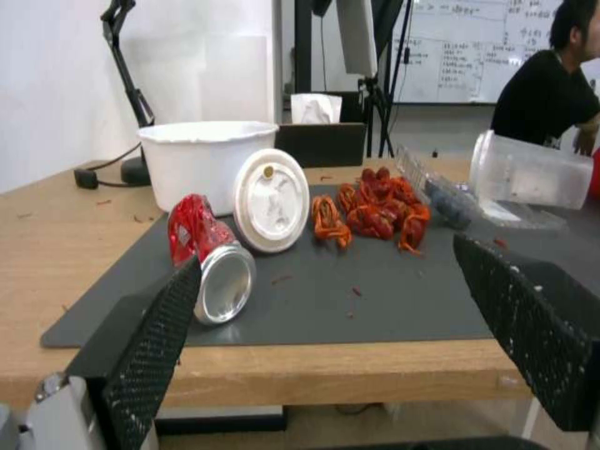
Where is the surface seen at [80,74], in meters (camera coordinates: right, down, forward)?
(-0.559, -0.296, 0.772)

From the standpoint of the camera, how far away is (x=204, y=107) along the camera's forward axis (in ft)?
2.548

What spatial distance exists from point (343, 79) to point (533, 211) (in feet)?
7.621

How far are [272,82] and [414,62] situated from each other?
2.072 meters

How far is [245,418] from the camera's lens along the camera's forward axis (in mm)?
1125

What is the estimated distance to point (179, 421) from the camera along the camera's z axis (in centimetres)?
111.7

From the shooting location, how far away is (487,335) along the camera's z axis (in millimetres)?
242

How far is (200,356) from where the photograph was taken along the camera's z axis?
0.745 ft

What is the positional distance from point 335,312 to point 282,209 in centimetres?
11.8

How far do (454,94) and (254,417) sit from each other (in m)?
2.437

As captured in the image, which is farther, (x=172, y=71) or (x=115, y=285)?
(x=172, y=71)

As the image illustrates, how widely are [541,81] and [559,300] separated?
6.527ft

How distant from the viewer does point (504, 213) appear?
470mm

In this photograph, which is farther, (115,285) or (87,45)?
(87,45)

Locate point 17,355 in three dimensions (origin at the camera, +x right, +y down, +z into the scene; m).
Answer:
(-0.216, 0.073, 0.232)

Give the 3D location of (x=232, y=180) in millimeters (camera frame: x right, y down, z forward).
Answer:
(-96, -52, 439)

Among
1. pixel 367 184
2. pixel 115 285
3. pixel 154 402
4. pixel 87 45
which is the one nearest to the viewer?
pixel 154 402

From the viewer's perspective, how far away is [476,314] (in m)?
0.263

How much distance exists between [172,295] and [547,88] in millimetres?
2031

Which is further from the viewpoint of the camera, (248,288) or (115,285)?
(115,285)

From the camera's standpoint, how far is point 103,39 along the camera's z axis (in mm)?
754

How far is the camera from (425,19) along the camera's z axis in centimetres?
234.9

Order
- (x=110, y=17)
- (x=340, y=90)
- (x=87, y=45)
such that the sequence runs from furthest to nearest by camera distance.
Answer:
(x=340, y=90) > (x=87, y=45) > (x=110, y=17)
